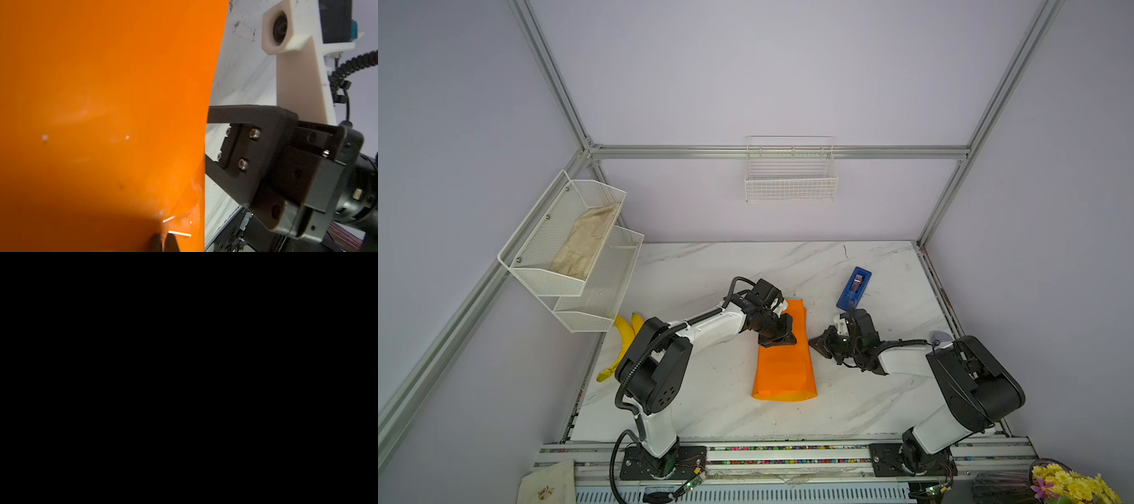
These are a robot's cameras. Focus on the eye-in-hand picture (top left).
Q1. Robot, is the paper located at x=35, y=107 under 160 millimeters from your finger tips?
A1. yes

